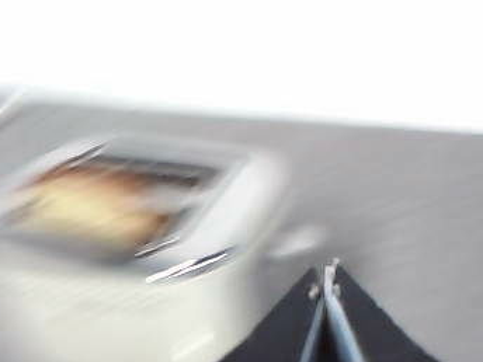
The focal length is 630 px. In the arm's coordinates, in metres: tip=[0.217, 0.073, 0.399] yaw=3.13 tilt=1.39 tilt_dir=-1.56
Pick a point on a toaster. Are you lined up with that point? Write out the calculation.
Toaster: pixel (111, 249)
Spot straight below the gripper: below the image
Error right in the image ≈ -0.175 m
Error up in the image ≈ 0.276 m
Image right, in the arm's axes = (cos(yaw), sin(yaw)) = (cos(3.13), sin(3.13)) = (-1.000, 0.012)
Image up, in the arm's axes = (-sin(yaw), cos(yaw)) = (-0.012, -1.000)
Move = error right · image right + error up · image up = -0.175 · (-1.000, 0.012) + 0.276 · (-0.012, -1.000) = (0.172, -0.278) m
Target = tip + move = (0.217, 0.073) + (0.172, -0.278) = (0.389, -0.205) m
Distance to move = √(0.172² + (-0.278)²) = 0.327 m
Lined up (within 0.02 m)? 0.327 ≥ 0.02, so no
